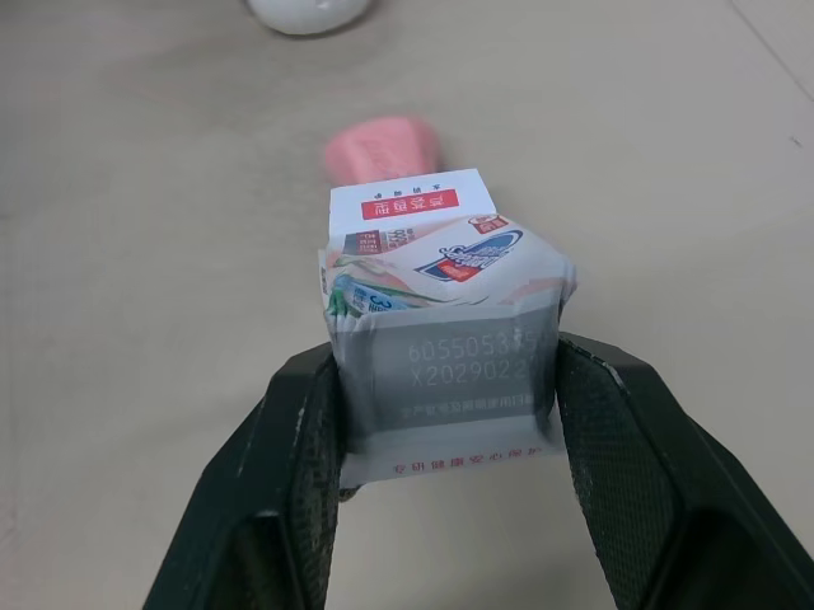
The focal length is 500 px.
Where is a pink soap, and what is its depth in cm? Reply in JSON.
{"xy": [391, 146], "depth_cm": 17.9}
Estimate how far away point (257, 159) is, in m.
0.218
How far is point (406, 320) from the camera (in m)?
0.082
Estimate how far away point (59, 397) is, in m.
0.181
